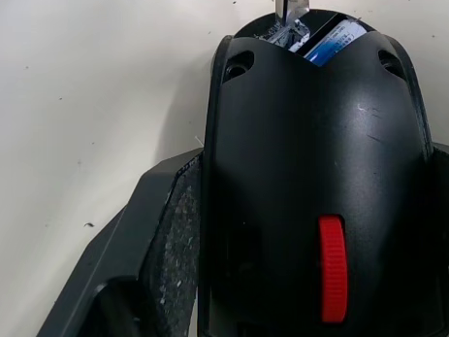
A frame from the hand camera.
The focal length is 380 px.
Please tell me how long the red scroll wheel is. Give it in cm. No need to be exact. About 2 centimeters.
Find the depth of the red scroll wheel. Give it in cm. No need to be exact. I'd estimate 7 centimeters.
